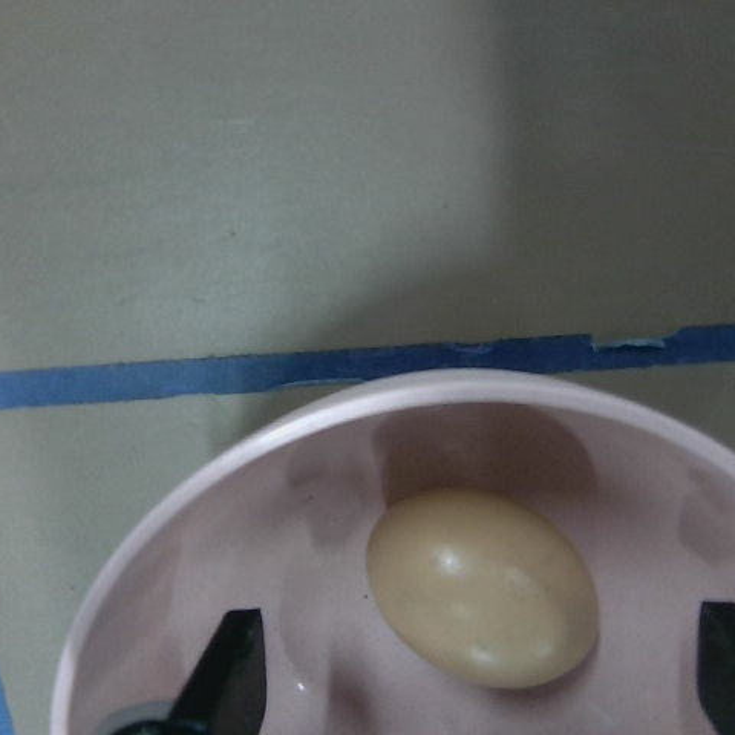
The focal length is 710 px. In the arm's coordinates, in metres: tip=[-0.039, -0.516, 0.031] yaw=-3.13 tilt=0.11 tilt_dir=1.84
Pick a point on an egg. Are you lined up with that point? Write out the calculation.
Egg: pixel (481, 587)
Where the gripper would land: (475, 624)
Error right in the image: about 0.001 m
Error up in the image: about 0.010 m
Image right, in the arm's axes = (cos(yaw), sin(yaw)) = (cos(-3.13), sin(-3.13)) = (-1.000, -0.012)
Image up, in the arm's axes = (-sin(yaw), cos(yaw)) = (0.012, -1.000)
Move = error right * image right + error up * image up = 0.001 * (-1.000, -0.012) + 0.010 * (0.012, -1.000) = (-0.001, -0.010) m
Goal = tip + move = (-0.039, -0.516) + (-0.001, -0.010) = (-0.040, -0.526) m
Length of the move = sqrt((-0.001)^2 + (-0.010)^2) = 0.010 m
Lined up (within 0.02 m)? 0.010 < 0.02, so yes
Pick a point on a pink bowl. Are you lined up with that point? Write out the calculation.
Pink bowl: pixel (646, 476)
Where the gripper would land: (475, 624)
Error right in the image: about 0.042 m
Error up in the image: about 0.029 m
Image right, in the arm's axes = (cos(yaw), sin(yaw)) = (cos(-3.13), sin(-3.13)) = (-1.000, -0.012)
Image up, in the arm's axes = (-sin(yaw), cos(yaw)) = (0.012, -1.000)
Move = error right * image right + error up * image up = 0.042 * (-1.000, -0.012) + 0.029 * (0.012, -1.000) = (-0.042, -0.030) m
Goal = tip + move = (-0.039, -0.516) + (-0.042, -0.030) = (-0.081, -0.546) m
Length of the move = sqrt((-0.042)^2 + (-0.030)^2) = 0.052 m
Lined up (within 0.02 m)? 0.052 >= 0.02, so no
